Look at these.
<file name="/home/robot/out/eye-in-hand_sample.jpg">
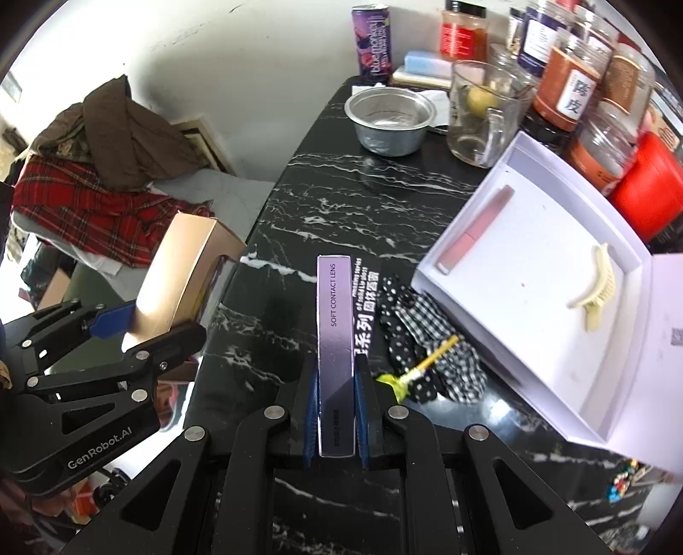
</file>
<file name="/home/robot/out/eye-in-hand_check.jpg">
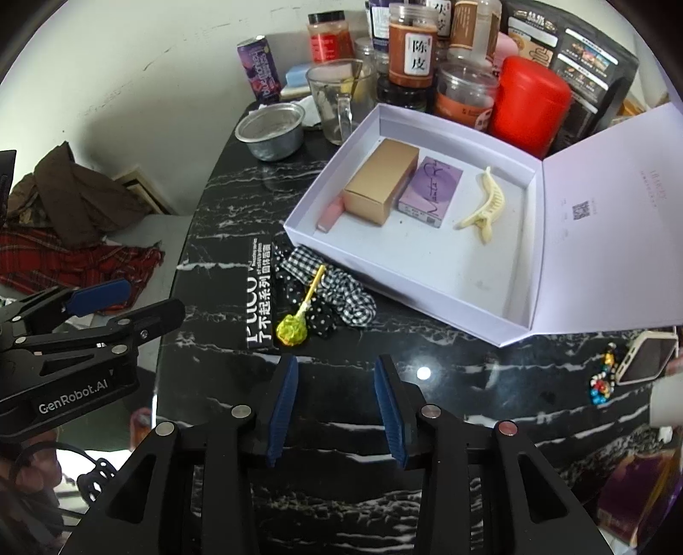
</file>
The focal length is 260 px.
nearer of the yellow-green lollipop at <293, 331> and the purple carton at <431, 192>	The yellow-green lollipop.
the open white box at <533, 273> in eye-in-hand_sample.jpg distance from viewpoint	0.20 m.
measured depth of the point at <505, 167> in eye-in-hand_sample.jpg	0.24 m.
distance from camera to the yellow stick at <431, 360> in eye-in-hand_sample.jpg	0.16 m.
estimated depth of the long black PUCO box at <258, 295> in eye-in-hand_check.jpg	0.24 m.
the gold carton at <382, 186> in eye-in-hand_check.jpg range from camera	0.24 m.
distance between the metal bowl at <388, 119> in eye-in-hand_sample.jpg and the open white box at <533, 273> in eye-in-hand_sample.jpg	0.25 m.
